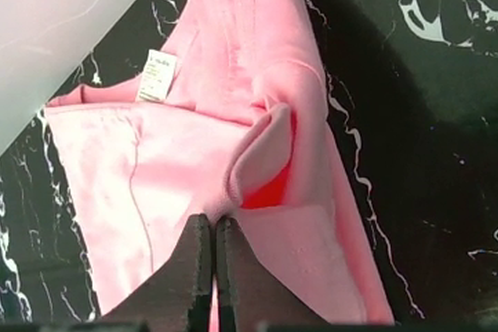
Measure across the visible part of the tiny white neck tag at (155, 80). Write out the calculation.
True span ≈ 3.2 cm
Edges: (150, 100), (164, 53)
Span in the image = √((164 − 150)² + (100 − 53)²) = 49 px
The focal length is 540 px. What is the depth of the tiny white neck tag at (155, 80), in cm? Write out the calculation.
Depth = focal length × true span ÷ span in the image = 540 × 3.2 ÷ 49 = 35.3 cm
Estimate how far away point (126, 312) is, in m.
0.08
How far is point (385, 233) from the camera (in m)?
0.25
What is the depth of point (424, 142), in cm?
23.4
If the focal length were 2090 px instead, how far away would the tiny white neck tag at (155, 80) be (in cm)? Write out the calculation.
Depth = focal length × true span ÷ span in the image = 2090 × 3.2 ÷ 49 = 136.5 cm
